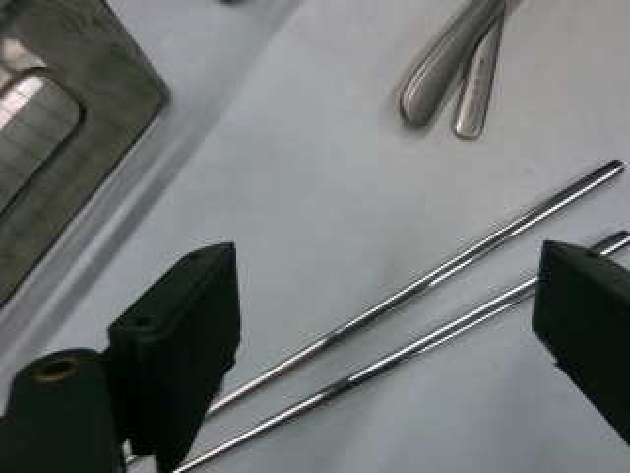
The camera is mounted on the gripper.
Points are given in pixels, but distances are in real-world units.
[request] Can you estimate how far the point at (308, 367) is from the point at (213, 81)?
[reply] 136 mm.
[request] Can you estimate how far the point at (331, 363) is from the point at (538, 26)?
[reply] 178 mm.
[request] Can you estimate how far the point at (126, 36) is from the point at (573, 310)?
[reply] 172 mm.
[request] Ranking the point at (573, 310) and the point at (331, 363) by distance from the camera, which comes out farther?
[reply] The point at (331, 363).
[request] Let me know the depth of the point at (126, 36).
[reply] 164 mm.
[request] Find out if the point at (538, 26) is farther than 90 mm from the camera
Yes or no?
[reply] Yes.
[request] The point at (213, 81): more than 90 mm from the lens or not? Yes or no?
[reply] Yes.
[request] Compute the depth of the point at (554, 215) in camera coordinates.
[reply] 164 mm.
